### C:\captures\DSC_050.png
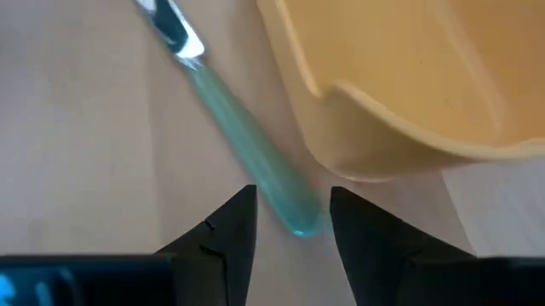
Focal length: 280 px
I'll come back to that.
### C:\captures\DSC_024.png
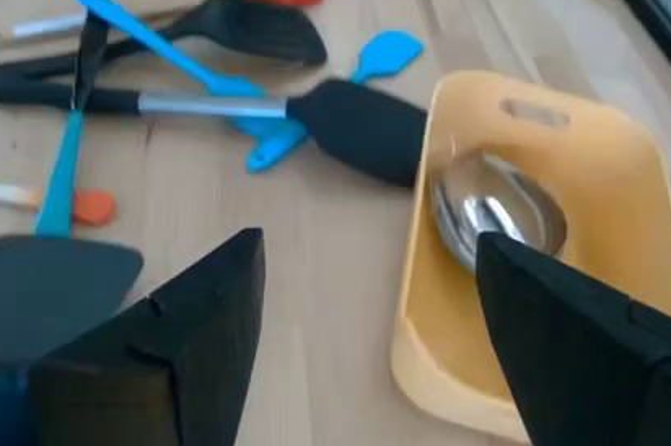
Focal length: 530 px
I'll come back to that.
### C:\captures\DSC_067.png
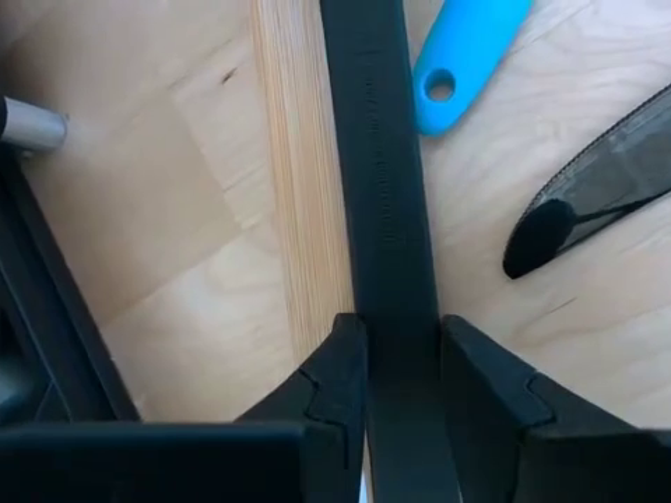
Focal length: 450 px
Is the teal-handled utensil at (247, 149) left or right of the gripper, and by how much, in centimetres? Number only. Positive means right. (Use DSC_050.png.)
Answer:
-2.2
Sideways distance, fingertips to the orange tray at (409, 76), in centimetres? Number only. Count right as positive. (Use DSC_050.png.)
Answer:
+6.8
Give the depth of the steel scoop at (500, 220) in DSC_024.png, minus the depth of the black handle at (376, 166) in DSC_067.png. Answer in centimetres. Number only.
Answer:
22.4
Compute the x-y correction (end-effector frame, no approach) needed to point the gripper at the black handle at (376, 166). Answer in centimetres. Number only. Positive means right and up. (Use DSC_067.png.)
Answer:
[-0.6, +4.0]
